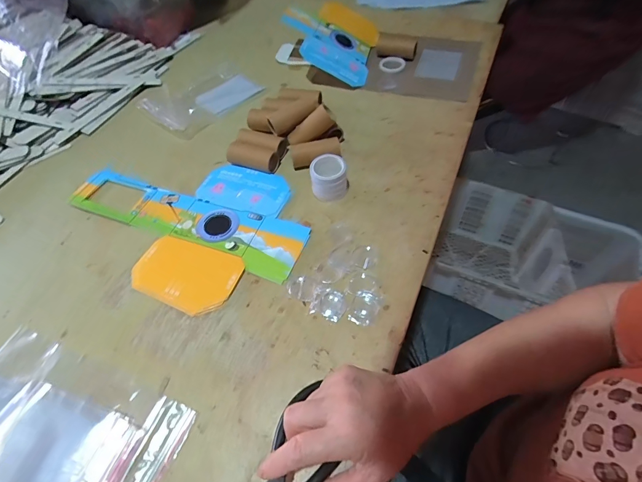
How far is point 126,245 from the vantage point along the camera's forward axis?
0.457 metres

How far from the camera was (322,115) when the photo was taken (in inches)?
19.78

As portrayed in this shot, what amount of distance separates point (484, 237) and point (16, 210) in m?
1.107

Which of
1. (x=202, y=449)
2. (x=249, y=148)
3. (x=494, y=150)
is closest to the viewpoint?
(x=202, y=449)

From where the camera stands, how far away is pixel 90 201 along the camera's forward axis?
1.659 ft

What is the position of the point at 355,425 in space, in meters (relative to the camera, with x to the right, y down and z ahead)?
(0.026, 0.141, 0.266)

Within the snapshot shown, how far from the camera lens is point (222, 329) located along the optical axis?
0.387 m

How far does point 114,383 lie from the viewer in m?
0.358

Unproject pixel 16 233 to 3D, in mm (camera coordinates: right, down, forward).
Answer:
(-422, -10, 484)

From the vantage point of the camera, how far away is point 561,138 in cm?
180.0

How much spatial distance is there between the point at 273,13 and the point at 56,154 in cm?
60.2

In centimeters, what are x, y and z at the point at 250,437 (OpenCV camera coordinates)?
(-6.6, 18.4, 32.6)

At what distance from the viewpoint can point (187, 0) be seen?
77.0 centimetres

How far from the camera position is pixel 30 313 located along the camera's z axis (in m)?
0.412

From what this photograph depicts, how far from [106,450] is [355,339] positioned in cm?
25.7

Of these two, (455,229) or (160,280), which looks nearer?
(160,280)

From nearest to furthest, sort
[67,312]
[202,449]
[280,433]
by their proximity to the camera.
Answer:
1. [280,433]
2. [202,449]
3. [67,312]

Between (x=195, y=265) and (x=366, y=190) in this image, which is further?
(x=366, y=190)

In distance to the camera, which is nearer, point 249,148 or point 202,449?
point 202,449

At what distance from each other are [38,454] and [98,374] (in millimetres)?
79

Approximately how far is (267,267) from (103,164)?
35.3cm

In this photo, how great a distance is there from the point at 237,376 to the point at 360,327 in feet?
0.449

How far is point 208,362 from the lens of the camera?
1.200 feet
